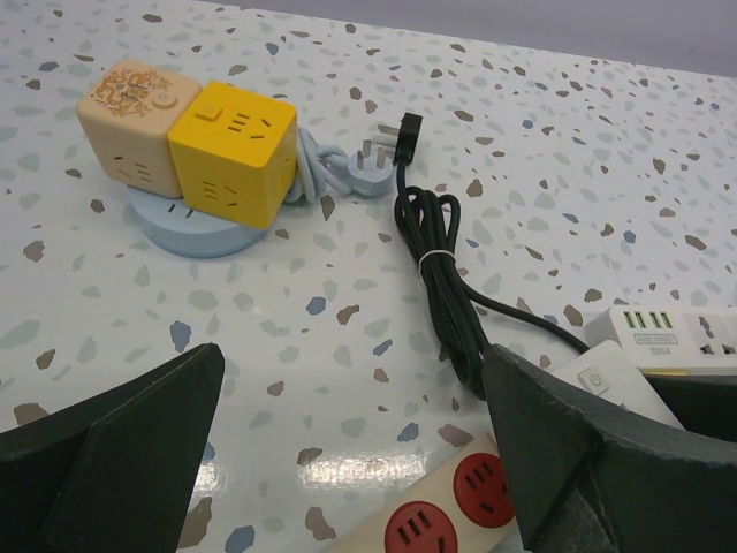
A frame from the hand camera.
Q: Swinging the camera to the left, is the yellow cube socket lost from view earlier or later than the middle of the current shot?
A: later
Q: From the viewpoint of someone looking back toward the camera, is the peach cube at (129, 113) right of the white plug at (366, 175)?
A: yes
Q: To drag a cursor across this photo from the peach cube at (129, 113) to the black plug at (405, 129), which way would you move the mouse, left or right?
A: right
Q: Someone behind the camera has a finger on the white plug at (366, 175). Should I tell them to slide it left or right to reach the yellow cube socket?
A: left
